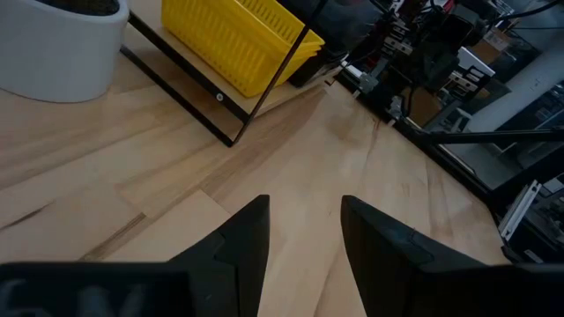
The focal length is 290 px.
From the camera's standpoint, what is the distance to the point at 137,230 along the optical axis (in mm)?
187

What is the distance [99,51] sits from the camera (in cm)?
21.5

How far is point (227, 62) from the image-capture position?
0.924ft

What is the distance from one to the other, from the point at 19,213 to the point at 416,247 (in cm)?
19.9

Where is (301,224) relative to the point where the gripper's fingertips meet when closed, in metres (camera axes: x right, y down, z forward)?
(0.007, 0.043, 0.167)

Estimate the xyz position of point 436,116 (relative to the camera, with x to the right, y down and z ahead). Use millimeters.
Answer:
(1210, -357, 2254)

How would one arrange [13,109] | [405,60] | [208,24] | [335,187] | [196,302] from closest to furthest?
[196,302]
[13,109]
[208,24]
[335,187]
[405,60]

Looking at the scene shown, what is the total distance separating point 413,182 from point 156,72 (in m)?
0.456

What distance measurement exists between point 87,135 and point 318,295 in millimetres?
220

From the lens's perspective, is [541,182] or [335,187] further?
[541,182]

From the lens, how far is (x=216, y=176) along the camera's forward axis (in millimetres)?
255

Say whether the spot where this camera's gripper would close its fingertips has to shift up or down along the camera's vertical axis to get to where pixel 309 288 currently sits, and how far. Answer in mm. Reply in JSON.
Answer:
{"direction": "down", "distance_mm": 85}

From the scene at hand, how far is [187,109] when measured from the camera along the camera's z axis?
0.297 metres

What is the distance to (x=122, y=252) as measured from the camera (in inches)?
6.80

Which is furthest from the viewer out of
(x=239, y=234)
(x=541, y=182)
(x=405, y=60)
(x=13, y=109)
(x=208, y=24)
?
(x=541, y=182)

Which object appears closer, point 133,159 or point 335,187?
point 133,159

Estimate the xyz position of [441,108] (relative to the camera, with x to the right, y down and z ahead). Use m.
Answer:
(1.247, -0.418, 2.244)

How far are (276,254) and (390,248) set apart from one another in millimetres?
180

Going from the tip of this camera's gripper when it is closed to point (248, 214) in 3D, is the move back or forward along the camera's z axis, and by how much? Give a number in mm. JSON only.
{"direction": "back", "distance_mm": 24}

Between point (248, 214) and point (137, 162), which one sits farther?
point (137, 162)

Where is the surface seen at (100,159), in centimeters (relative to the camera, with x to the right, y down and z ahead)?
(-13.3, -0.1, 20.3)

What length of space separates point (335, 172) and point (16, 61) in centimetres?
32.3

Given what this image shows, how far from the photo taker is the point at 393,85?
667mm

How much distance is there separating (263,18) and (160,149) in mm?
211

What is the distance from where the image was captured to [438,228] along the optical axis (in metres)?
0.450

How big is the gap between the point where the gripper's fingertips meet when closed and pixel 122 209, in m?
0.144

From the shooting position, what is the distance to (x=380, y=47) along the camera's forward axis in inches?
20.04
